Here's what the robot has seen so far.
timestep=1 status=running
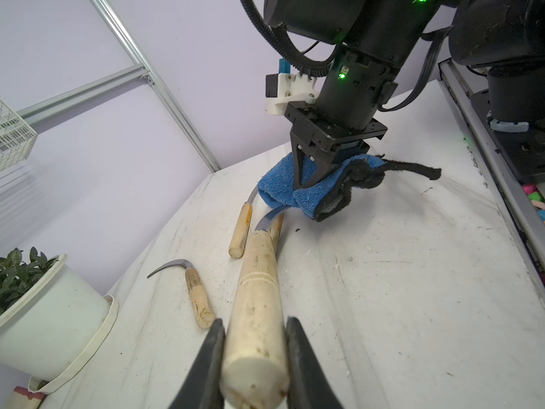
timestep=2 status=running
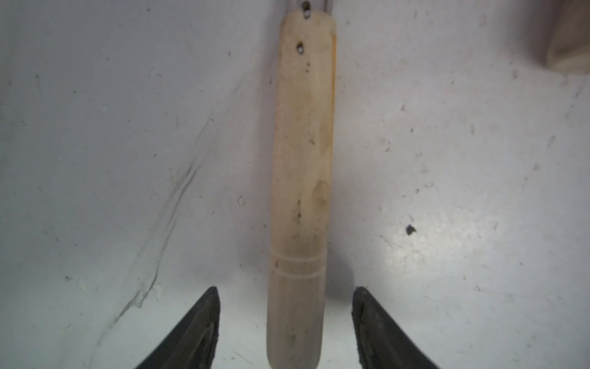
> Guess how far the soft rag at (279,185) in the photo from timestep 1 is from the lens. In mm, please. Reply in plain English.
It's about 318 mm away.
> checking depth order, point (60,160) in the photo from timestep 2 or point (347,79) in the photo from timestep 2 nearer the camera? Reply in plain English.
Point (347,79) in the photo from timestep 2, by the look of it.
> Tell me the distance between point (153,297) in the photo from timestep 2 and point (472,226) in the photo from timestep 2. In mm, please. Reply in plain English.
~168 mm
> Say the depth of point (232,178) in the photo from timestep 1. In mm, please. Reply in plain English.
Depth: 683 mm.
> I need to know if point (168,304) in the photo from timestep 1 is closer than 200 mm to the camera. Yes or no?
No
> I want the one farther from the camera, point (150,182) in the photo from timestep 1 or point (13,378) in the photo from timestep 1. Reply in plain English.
That's point (150,182) in the photo from timestep 1.
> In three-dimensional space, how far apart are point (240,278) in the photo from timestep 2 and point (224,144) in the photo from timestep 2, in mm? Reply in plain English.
Just about 66 mm.
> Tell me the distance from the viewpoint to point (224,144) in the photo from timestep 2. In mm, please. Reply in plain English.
Close to 98 mm.
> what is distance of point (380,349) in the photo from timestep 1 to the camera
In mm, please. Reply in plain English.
Around 185 mm.
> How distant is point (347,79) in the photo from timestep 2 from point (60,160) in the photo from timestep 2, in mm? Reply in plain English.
Around 159 mm, point to point.
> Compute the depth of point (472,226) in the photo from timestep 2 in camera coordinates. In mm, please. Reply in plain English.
Estimated at 85 mm.
